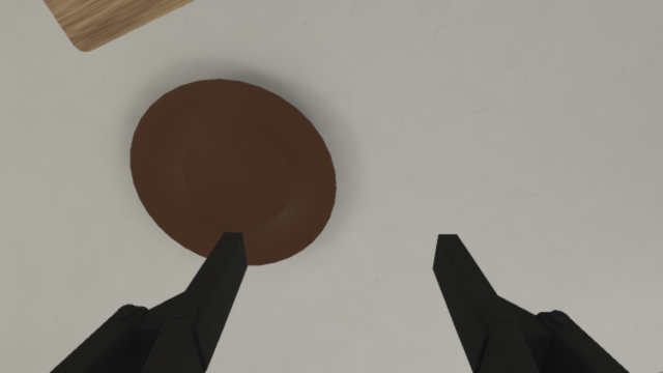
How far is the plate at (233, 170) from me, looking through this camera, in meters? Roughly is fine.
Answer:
About 0.25 m from the camera.
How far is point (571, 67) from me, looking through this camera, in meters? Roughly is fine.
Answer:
About 0.22 m from the camera.
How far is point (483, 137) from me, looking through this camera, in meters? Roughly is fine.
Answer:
About 0.24 m from the camera.
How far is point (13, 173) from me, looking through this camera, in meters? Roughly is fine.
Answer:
About 0.26 m from the camera.
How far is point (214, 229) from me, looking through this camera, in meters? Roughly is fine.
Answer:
About 0.27 m from the camera.
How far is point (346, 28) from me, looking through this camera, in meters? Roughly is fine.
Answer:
About 0.21 m from the camera.
